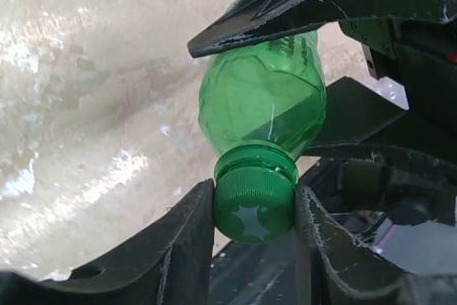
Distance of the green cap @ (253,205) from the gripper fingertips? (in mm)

18

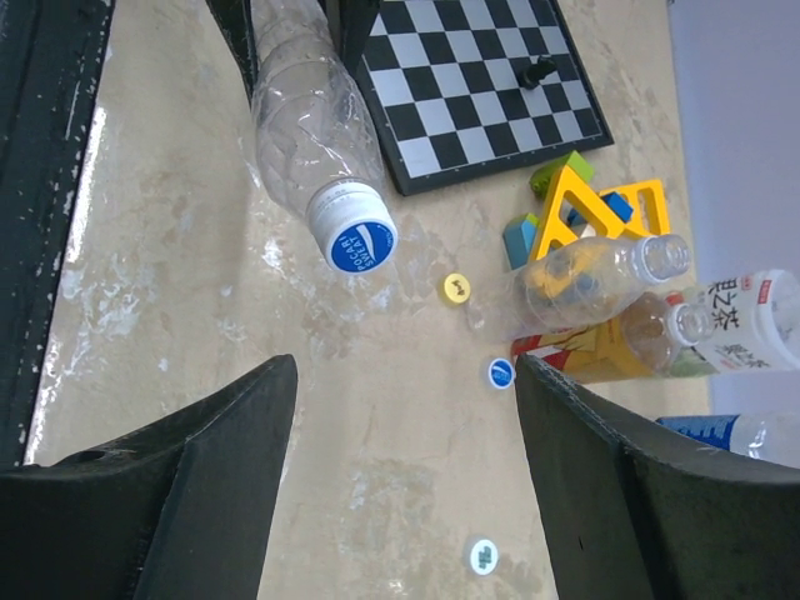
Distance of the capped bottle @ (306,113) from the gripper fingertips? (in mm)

123

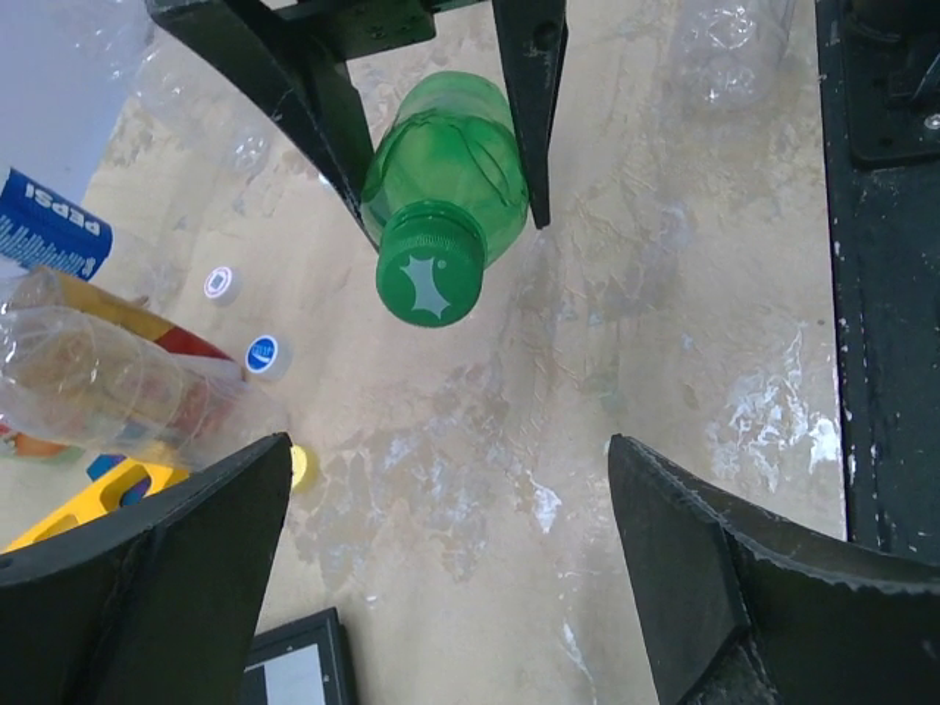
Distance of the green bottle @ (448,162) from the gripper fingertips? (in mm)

93

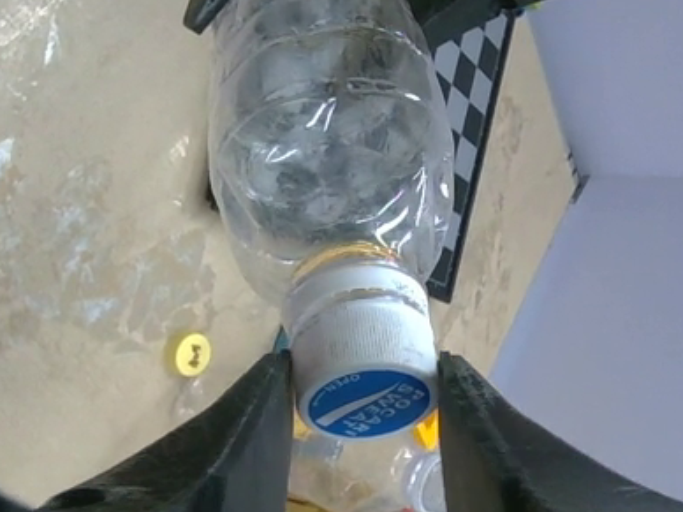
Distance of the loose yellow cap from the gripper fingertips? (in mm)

334

